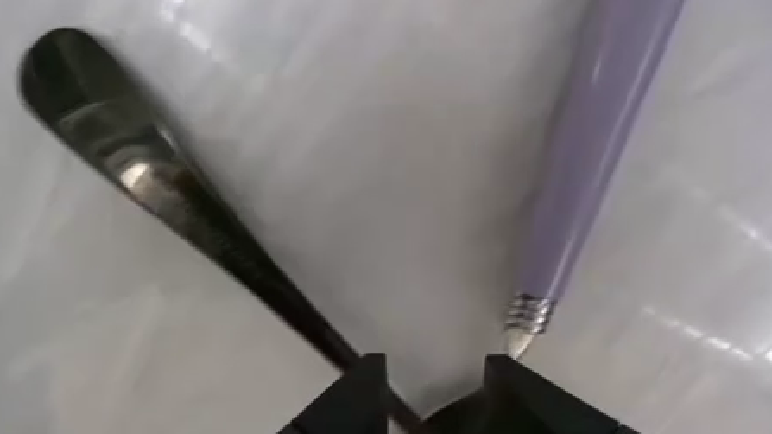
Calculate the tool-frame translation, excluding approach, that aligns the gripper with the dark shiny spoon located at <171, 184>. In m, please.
left 0.059 metres, up 0.033 metres
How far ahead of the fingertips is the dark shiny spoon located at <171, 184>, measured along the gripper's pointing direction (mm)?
around 31 millimetres
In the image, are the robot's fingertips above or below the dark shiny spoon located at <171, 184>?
below
